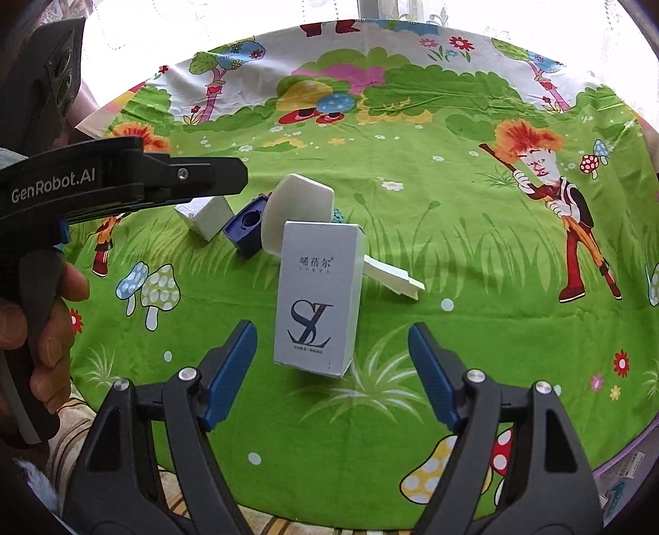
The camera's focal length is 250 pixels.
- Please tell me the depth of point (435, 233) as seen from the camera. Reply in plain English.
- 7.8 inches, roughly.
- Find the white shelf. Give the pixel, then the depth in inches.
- The camera can't see the white shelf from here.
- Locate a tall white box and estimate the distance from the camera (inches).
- (317, 298), 5.2 inches
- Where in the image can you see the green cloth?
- (452, 255)
